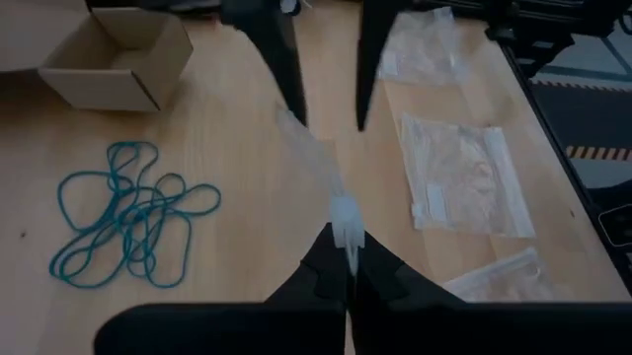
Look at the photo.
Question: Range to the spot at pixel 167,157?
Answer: Roughly 34cm.

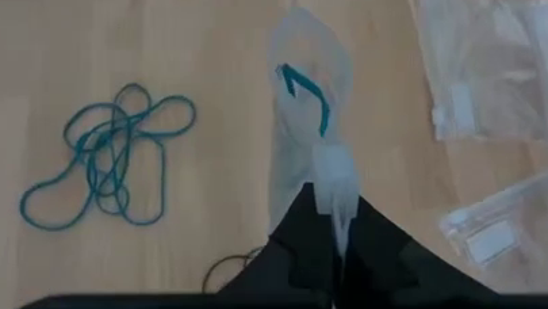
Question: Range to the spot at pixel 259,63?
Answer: Roughly 39cm.

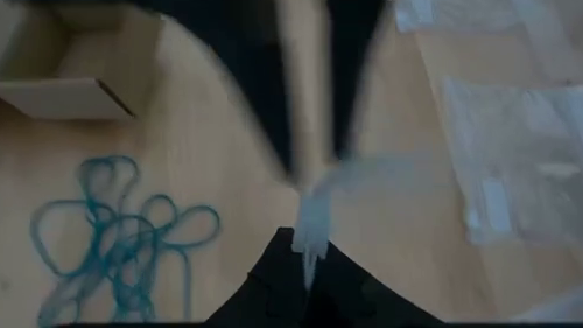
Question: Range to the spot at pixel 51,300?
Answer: Roughly 27cm.

